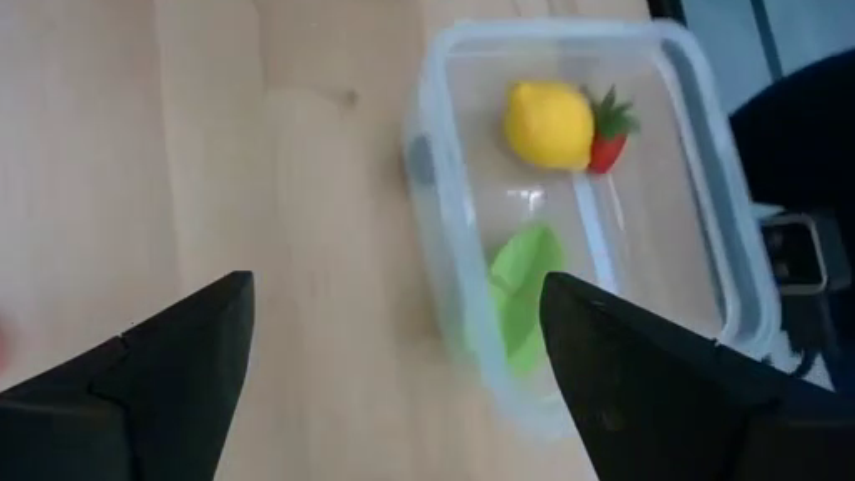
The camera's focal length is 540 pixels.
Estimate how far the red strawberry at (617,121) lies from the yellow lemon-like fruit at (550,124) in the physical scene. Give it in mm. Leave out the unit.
55
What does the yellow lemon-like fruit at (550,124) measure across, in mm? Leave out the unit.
49
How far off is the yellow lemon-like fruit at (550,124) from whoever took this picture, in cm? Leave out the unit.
27.1
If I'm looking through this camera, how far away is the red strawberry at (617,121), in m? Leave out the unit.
0.298
